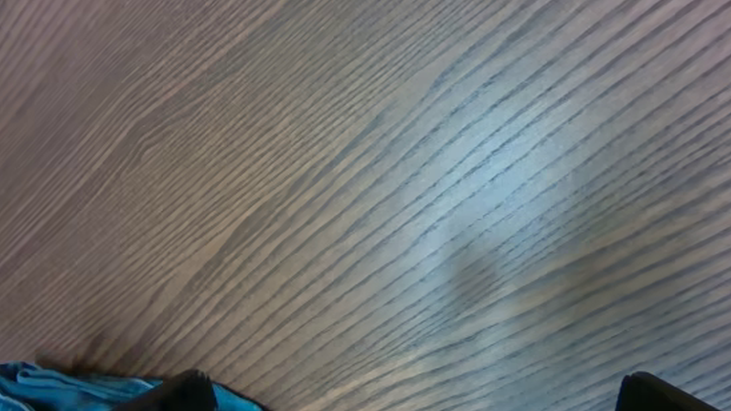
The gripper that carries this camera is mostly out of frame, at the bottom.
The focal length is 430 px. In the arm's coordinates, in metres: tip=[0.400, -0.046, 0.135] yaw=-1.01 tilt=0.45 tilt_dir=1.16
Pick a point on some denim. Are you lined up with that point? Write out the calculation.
Denim: at (47, 402)
Spot straight below the gripper: (486, 284)
Gap right in the image ≈ -0.287 m
Gap up in the image ≈ -0.090 m
Image right, in the arm's axes = (cos(yaw), sin(yaw)) = (cos(-1.01), sin(-1.01)) = (0.532, -0.847)
Image up, in the arm's axes = (-sin(yaw), cos(yaw)) = (0.847, 0.532)
Move = gap right × image right + gap up × image up = -0.287 × (0.532, -0.847) + (-0.090) × (0.847, 0.532) = (-0.229, 0.195) m
New position = tip + move = (0.400, -0.046) + (-0.229, 0.195) = (0.171, 0.149) m
Distance to move = √((-0.229)² + 0.195²) = 0.301 m
Lined up (within 0.02 m)? 0.301 ≥ 0.02, so no
